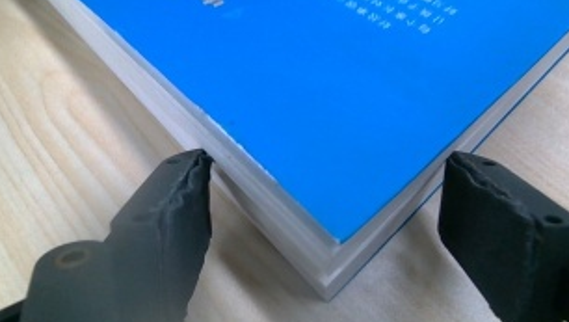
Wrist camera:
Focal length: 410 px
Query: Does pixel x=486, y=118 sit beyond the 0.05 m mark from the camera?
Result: yep
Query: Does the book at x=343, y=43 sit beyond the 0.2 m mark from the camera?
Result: nope
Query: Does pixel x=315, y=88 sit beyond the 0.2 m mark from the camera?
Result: nope
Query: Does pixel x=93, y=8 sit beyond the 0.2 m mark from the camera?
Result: nope
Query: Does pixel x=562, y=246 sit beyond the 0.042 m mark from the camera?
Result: yep
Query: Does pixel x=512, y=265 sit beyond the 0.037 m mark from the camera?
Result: yep
